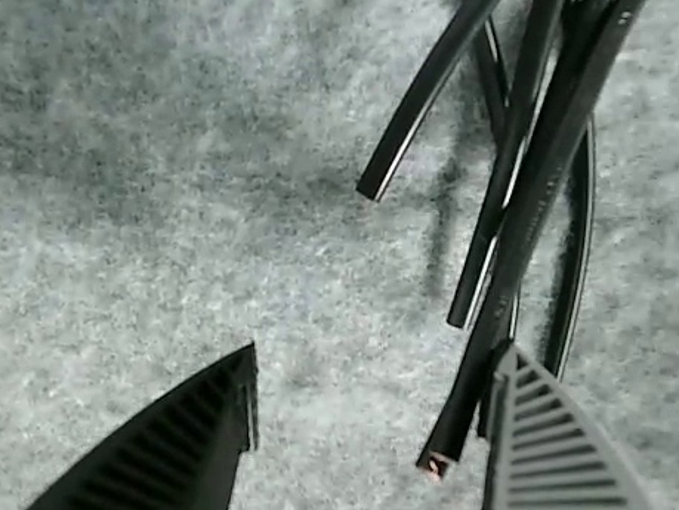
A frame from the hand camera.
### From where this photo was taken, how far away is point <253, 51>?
Close to 13.2 cm.

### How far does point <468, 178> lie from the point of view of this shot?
Somewhere near 14.4 cm.

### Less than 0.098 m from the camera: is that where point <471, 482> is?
no

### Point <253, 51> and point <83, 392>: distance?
They're about 8.8 cm apart.

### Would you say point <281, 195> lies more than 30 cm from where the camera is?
no

